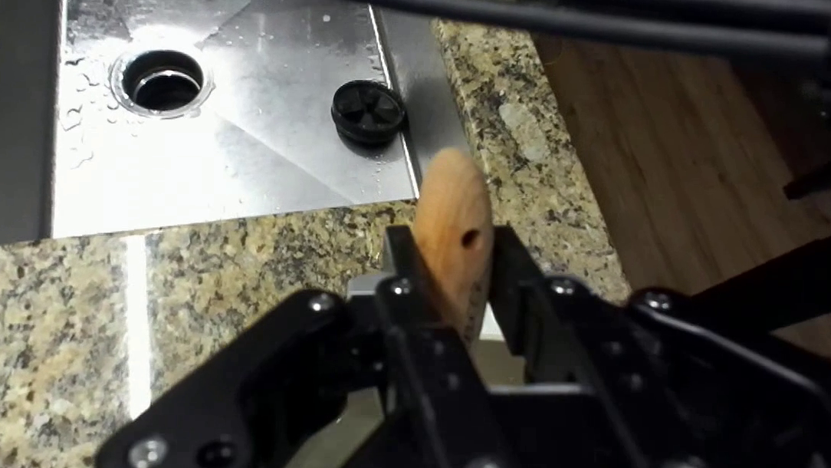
**Question:** For my lab report, what is the width of the black drain stopper? Measure in cm. Round it. Answer in JSON.
**Answer:** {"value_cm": 9}

**Question:** Give me the range from the camera to the black drain stopper. Measure in cm. Round it. Answer in JSON.
**Answer:** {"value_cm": 65}

